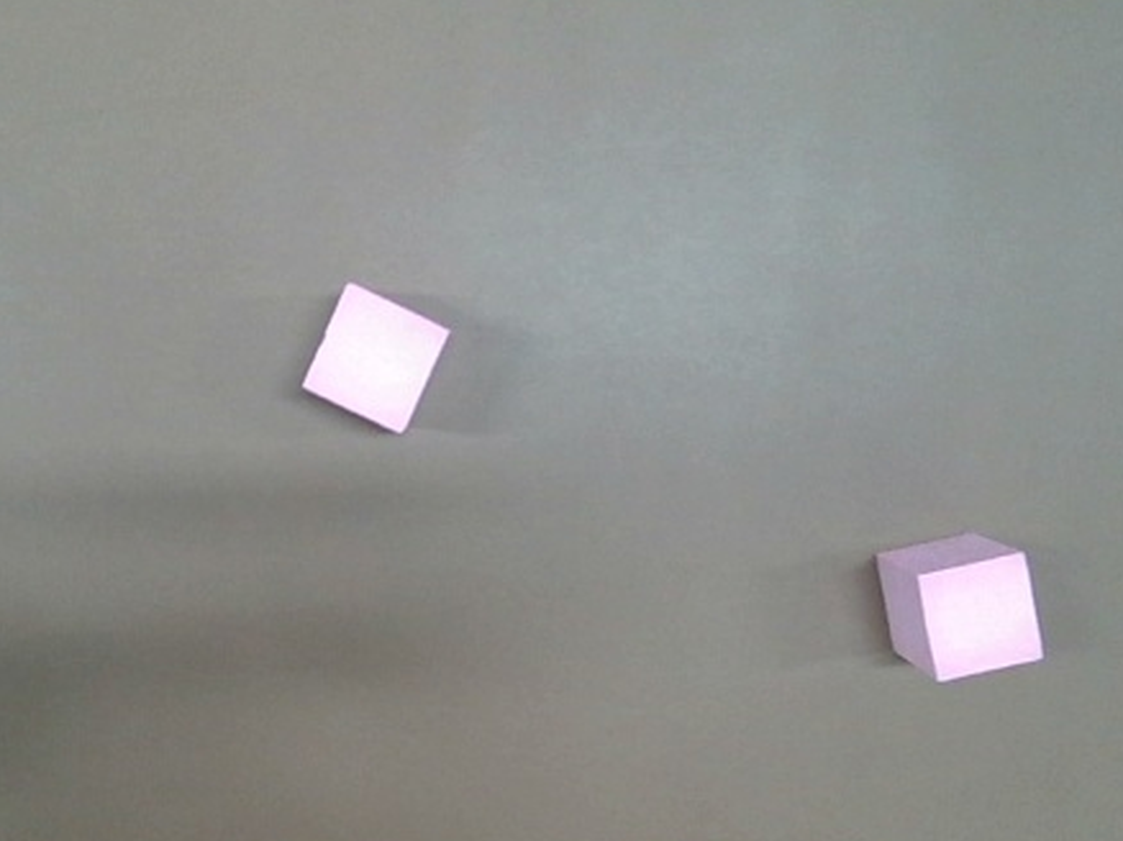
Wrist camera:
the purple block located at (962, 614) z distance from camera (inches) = 21.1
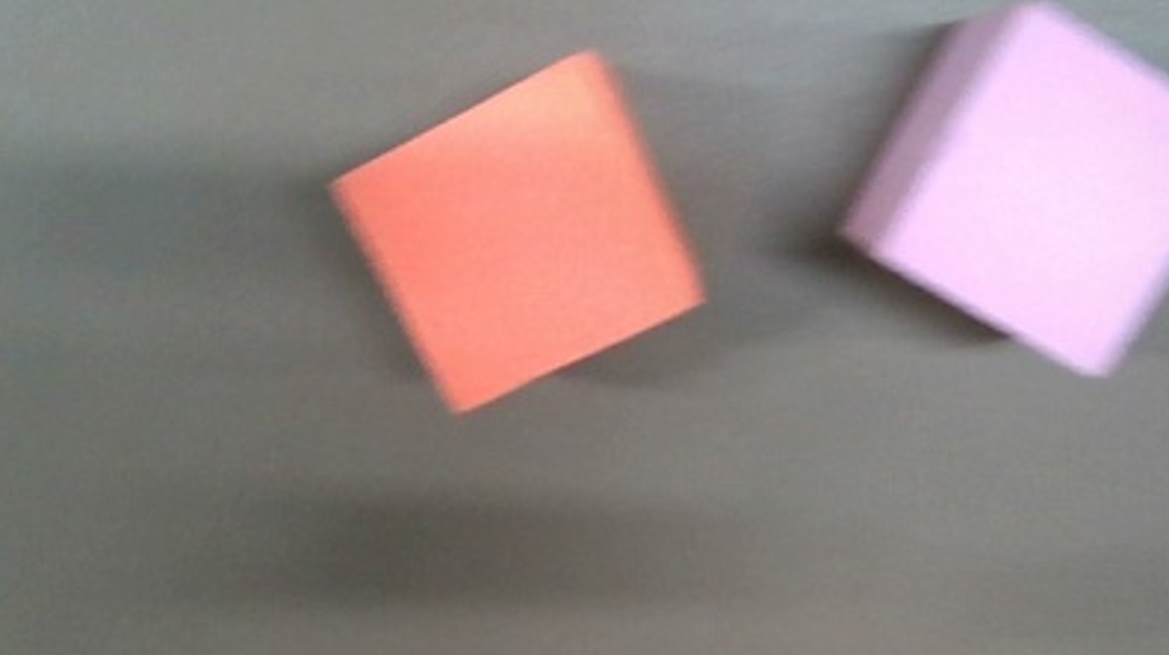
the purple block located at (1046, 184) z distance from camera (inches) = 9.6
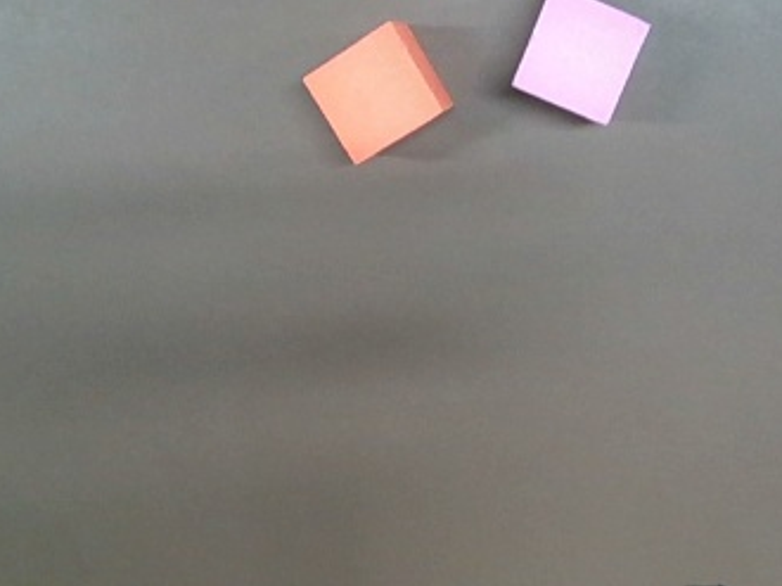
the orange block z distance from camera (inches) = 20.8
